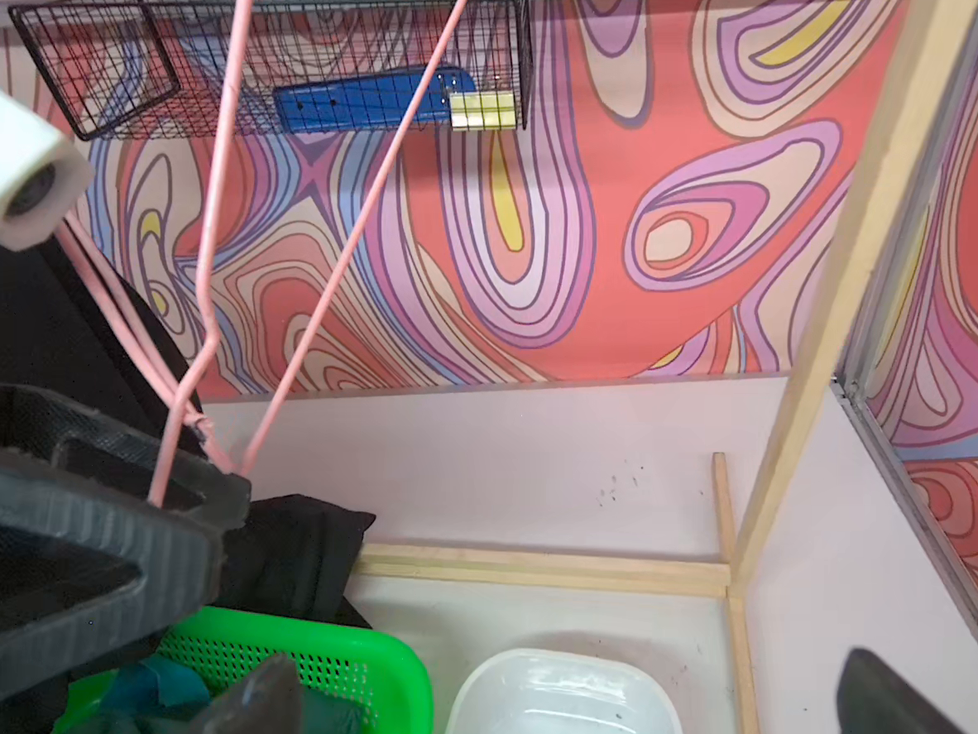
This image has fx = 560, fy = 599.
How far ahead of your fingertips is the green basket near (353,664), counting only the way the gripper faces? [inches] Close to 8.4 inches.
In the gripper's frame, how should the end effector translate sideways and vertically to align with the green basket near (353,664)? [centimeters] Move 16.4 centimeters left and 28.1 centimeters down.
